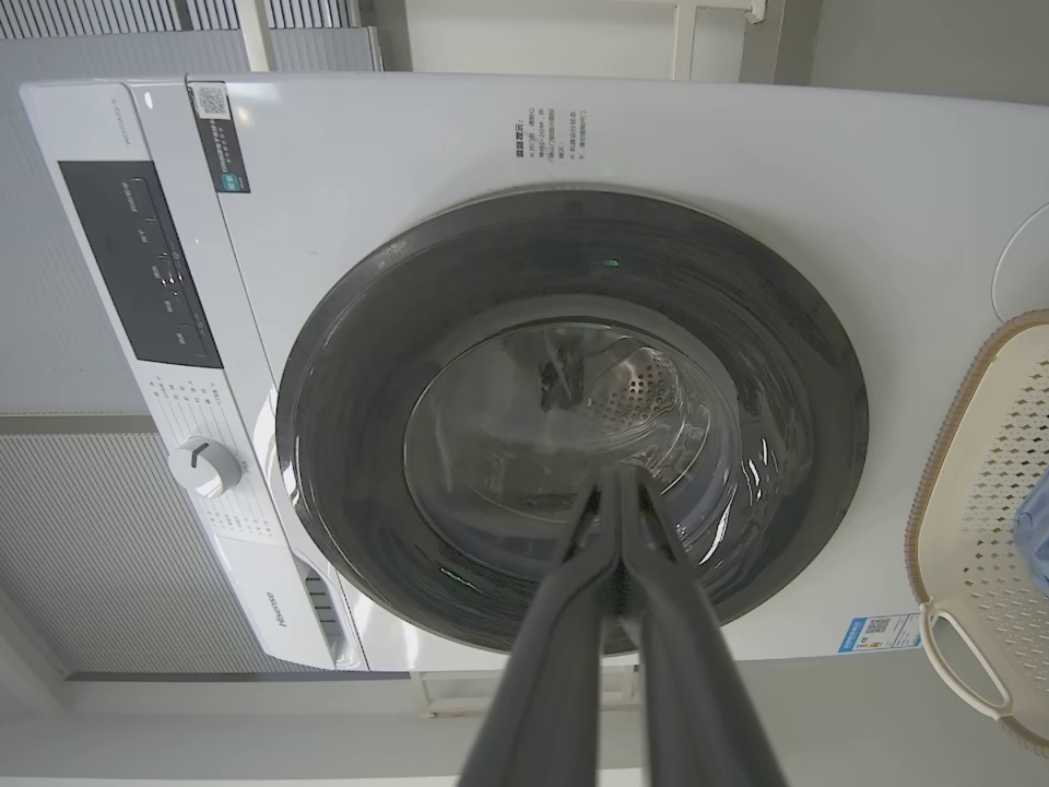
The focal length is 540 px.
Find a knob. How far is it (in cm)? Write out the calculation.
Pixel: (203, 466)
Opposite edges: (186, 442), (223, 492)
Apparent size = sqrt((223 - 186)**2 + (492 - 442)**2) = 62 px
Physical size ~ 5.0 cm
Depth = focal length * physical size / apparent size = 540 * 5.0 / 62 = 43.5 cm
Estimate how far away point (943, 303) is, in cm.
40.1
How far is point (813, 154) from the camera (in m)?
0.342
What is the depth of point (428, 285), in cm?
33.3
